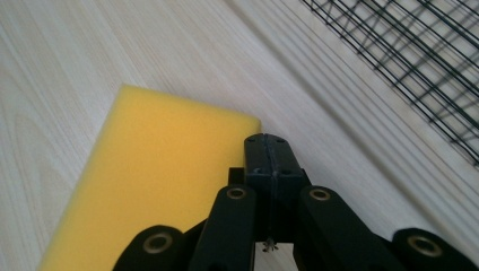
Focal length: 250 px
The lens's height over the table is 13.1 cm.
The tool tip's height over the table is 2.1 cm.
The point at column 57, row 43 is 0.0 cm above the table.
